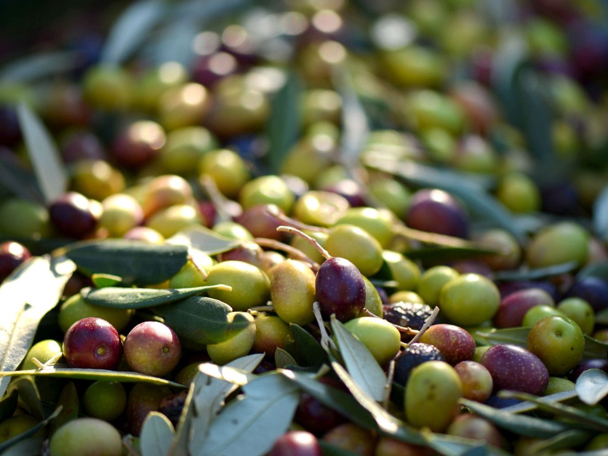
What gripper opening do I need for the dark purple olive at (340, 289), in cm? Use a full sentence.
From the image, the width of the dark purple olive at (340, 289) is estimated at 1.4 cm.

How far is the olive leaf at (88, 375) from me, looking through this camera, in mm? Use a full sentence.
Seen from the camera, the olive leaf at (88, 375) lies at a depth of 241 mm.

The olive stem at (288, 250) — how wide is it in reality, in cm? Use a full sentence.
The estimated width of the olive stem at (288, 250) is 0.2 cm.

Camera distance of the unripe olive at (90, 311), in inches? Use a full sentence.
Seen from the camera, the unripe olive at (90, 311) lies at a depth of 10.4 in.

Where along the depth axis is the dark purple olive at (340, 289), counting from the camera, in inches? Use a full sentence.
The distance from the camera to the dark purple olive at (340, 289) is 9.8 in.

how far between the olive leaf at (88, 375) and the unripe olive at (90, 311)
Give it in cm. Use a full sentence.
Measured in 3D, the distance from the olive leaf at (88, 375) to the unripe olive at (90, 311) is 2.7 cm.

